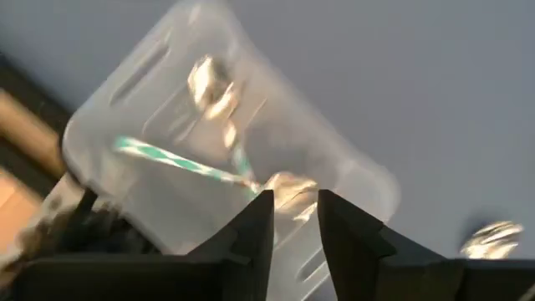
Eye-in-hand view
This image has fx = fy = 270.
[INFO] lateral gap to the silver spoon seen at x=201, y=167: left by 3 inches
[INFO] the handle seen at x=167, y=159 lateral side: left
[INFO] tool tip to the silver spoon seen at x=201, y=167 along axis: 5 inches
